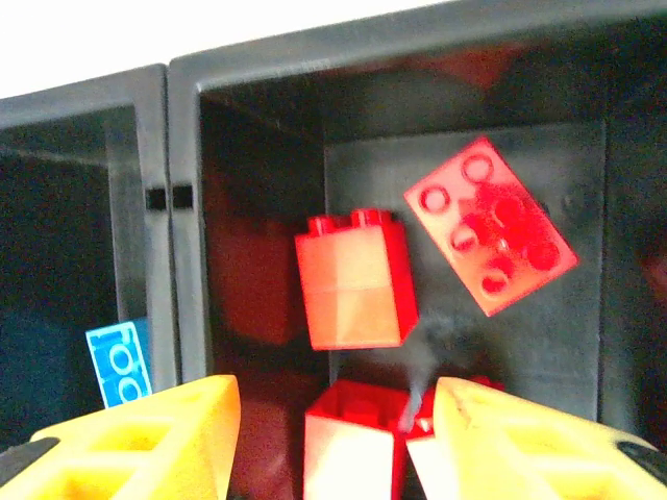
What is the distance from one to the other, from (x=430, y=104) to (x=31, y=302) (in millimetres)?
182

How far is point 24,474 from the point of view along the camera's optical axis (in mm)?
55

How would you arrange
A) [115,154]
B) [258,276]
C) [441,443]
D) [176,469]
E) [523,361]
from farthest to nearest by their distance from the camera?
1. [115,154]
2. [523,361]
3. [258,276]
4. [441,443]
5. [176,469]

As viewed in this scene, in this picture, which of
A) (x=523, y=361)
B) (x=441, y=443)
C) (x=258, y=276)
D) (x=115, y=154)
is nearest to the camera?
(x=441, y=443)

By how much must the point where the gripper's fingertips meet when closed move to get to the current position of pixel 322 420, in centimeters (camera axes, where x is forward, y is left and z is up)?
(4.7, 0.4, -2.5)

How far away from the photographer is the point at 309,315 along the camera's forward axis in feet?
0.456

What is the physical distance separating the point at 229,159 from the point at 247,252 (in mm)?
26

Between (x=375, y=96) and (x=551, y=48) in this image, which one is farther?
(x=375, y=96)

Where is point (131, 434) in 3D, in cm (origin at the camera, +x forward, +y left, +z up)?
(7.3, 3.6, -3.3)

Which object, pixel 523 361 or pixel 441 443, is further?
pixel 523 361

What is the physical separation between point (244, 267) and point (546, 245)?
8.9cm

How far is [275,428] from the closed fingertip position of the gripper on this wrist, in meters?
0.048

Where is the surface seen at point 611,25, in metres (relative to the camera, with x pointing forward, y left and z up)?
(0.069, -0.048, 0.038)

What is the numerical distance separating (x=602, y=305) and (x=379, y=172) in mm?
89

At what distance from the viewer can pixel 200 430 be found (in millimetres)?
70

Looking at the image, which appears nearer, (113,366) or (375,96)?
(375,96)

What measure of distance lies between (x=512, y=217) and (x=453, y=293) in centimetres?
4.0

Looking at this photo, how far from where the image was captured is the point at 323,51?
0.085 metres

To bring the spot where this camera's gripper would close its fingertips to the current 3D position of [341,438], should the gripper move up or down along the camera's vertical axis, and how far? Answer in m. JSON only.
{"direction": "down", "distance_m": 0.030}

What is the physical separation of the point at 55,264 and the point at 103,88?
112mm

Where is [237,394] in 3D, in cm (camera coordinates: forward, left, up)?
(9.3, 2.1, -3.3)

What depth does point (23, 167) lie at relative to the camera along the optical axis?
6.76 inches

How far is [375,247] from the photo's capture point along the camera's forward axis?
129mm

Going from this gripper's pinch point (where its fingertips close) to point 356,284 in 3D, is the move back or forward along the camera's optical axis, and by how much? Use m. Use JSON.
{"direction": "forward", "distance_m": 0.038}

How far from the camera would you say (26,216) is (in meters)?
0.175

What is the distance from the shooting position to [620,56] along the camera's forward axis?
0.269 feet

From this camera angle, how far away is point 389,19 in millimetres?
80
